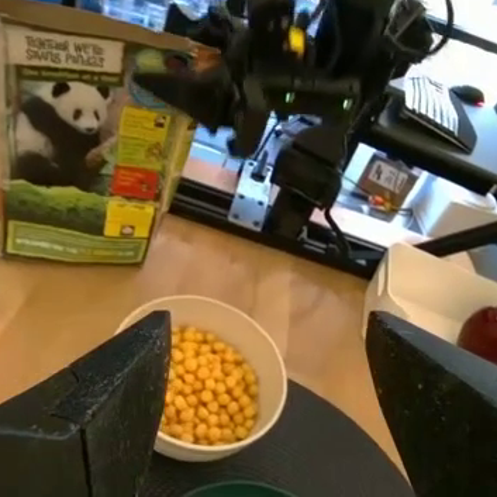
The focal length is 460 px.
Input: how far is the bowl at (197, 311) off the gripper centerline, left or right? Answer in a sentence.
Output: The sideways correction needed to align the end effector with the bowl at (197, 311) is 38 millimeters left.
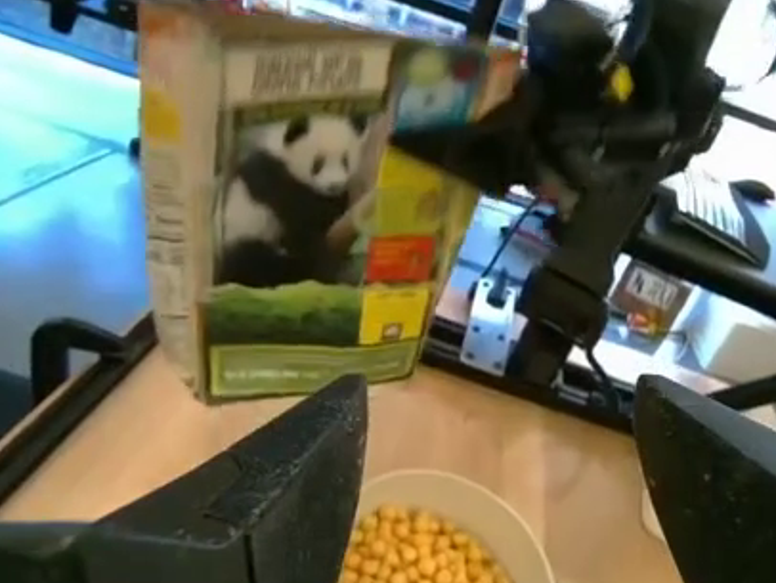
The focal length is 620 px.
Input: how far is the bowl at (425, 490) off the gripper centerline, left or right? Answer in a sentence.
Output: The sideways correction needed to align the end effector with the bowl at (425, 490) is 23 millimeters left.
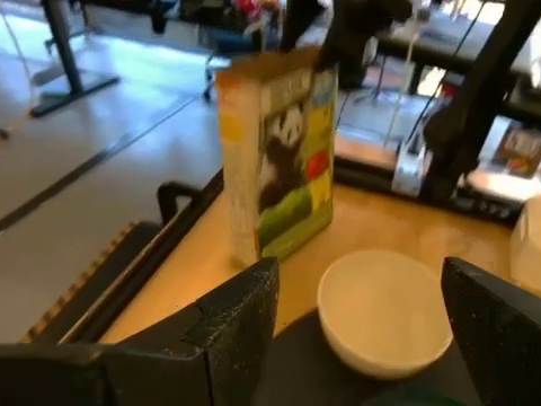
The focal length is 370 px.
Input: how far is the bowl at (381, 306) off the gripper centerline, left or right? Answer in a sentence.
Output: The sideways correction needed to align the end effector with the bowl at (381, 306) is 53 millimeters right.
